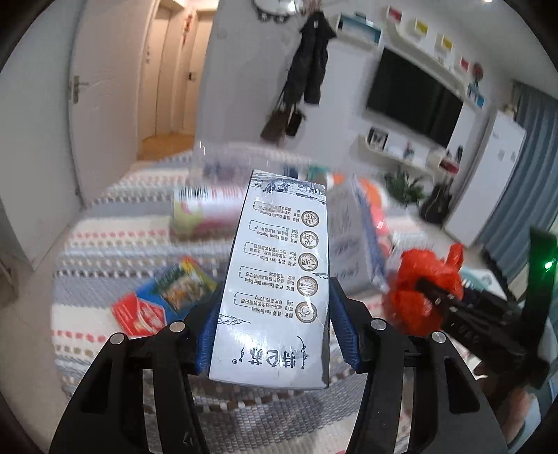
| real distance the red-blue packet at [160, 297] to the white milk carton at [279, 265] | 96 millimeters |
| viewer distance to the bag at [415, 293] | 184 millimeters |
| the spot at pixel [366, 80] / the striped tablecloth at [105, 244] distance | 1949 millimeters |
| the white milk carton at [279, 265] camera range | 113 millimeters |
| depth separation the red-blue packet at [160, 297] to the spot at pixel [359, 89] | 1269 millimeters |
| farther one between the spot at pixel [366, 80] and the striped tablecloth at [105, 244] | the spot at pixel [366, 80] |
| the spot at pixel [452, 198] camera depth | 2045 millimeters |
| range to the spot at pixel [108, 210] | 219 millimeters |
